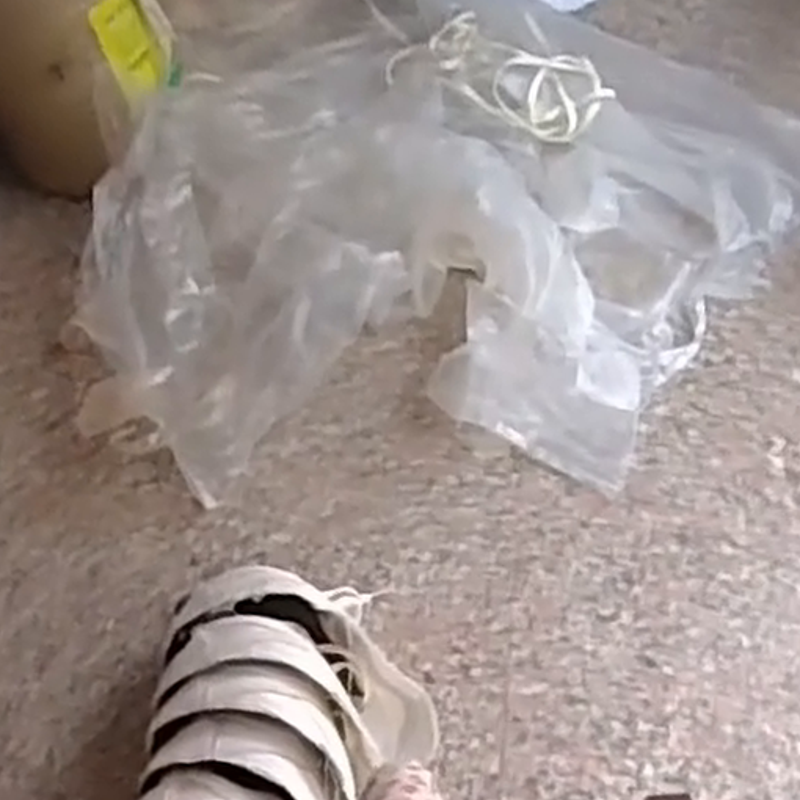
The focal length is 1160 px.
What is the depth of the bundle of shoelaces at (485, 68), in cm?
117.2
